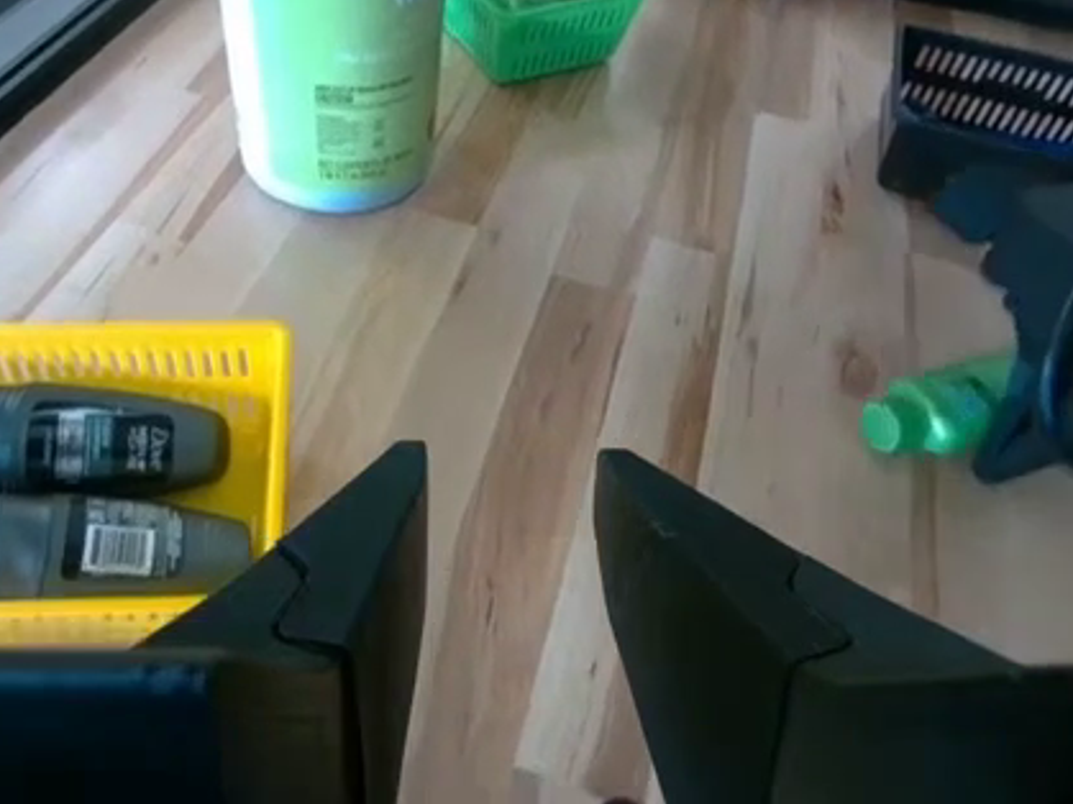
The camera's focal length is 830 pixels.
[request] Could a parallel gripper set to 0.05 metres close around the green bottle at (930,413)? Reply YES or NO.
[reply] YES
